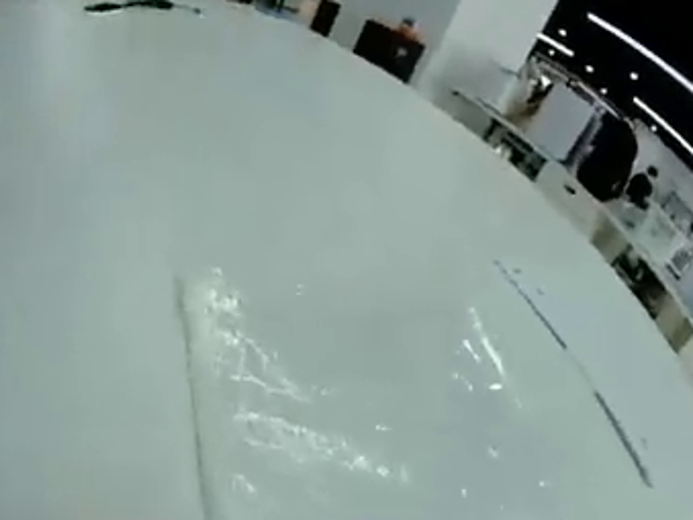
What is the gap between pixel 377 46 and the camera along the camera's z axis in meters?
2.542

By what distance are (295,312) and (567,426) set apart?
0.765 feet

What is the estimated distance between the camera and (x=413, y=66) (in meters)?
2.562

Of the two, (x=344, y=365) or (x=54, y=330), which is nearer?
(x=54, y=330)

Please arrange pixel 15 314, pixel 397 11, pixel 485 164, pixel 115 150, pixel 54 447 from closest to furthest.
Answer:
pixel 54 447 → pixel 15 314 → pixel 115 150 → pixel 485 164 → pixel 397 11

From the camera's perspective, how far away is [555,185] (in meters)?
2.113

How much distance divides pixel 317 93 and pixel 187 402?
58.3 cm

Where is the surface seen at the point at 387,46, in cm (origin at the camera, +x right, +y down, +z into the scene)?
(32.2, -135.0, 250.5)

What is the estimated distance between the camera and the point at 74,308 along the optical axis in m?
0.166

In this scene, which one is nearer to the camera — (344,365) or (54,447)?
(54,447)

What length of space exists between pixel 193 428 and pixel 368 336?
0.123 metres

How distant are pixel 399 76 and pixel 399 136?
2.155 metres

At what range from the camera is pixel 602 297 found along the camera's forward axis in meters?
0.609

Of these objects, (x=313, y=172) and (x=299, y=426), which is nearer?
(x=299, y=426)

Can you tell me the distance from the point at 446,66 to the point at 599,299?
2.373m

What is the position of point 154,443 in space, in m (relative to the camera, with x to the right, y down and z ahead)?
(-0.071, 0.069, 0.140)

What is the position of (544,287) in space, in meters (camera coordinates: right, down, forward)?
(0.236, 0.023, 0.473)

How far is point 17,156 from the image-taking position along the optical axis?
227mm

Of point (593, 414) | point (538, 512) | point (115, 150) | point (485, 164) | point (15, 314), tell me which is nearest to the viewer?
point (15, 314)

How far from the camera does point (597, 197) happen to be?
6.825 ft

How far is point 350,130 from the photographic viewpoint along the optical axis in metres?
0.556

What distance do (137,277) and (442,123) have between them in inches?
34.78

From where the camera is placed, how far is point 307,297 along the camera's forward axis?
249mm
